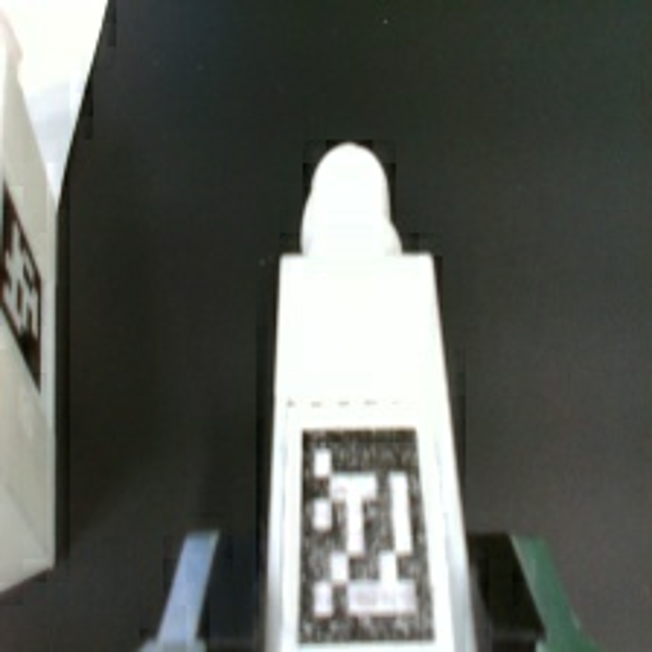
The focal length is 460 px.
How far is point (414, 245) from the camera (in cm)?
13.2
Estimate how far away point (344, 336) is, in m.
0.075
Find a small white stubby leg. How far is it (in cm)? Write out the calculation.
Pixel: (359, 379)
Edges: (275, 397), (446, 397)
Span in pixels = 446 - 275 = 171 px
Actual span ≈ 2.7 cm
Depth = focal length × actual span / span in pixels = 460 × 2.7 / 171 = 7.3 cm
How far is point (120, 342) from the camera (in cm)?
11.7
